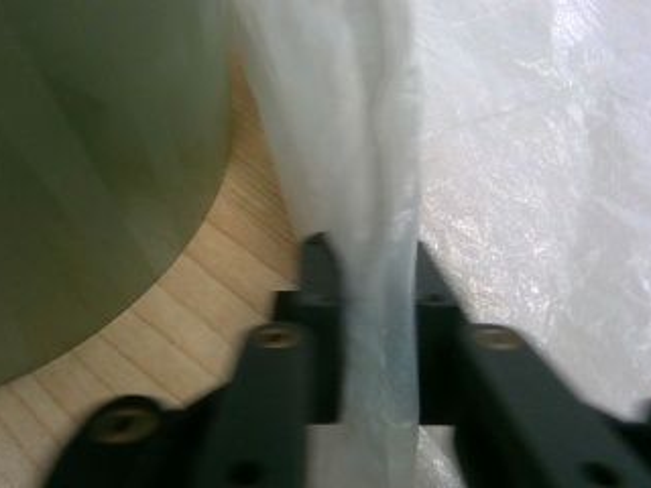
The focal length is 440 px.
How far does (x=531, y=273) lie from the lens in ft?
0.332

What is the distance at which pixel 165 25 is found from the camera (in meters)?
0.078

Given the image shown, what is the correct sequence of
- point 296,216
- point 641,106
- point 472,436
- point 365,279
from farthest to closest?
point 641,106, point 296,216, point 365,279, point 472,436

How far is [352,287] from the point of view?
0.084 metres

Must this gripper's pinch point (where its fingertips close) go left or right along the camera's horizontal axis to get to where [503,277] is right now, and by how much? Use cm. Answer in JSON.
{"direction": "right", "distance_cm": 3.3}

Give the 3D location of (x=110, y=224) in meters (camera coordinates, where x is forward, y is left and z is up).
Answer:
(0.089, 0.044, 0.004)

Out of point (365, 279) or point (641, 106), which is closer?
point (365, 279)

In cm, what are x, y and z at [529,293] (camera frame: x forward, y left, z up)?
(9.9, -4.6, -1.1)

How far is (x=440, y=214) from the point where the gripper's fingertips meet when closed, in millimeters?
26

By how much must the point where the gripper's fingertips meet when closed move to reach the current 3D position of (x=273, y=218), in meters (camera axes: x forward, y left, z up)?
(0.011, 0.022, 0.013)

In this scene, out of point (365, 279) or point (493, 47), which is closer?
point (365, 279)

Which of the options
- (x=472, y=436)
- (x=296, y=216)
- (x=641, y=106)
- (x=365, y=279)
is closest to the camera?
(x=472, y=436)

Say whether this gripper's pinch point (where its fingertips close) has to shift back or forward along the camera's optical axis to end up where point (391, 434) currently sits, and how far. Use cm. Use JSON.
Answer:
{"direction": "back", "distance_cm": 3.6}

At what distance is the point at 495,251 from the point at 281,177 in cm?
5.9

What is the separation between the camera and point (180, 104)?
93mm

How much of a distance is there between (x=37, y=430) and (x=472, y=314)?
99mm

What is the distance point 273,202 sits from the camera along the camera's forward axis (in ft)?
0.407

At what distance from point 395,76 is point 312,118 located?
0.037 metres

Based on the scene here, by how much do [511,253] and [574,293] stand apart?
0.016m

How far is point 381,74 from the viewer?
149mm

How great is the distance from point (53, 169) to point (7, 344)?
0.145 ft

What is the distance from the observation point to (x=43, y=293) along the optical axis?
0.284 feet

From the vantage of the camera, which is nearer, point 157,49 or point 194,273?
point 157,49

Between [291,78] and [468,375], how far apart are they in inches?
4.41

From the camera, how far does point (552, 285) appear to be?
0.099 meters

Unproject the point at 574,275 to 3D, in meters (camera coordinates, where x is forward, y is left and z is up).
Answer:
(0.100, -0.056, -0.007)

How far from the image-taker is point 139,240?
0.100 metres
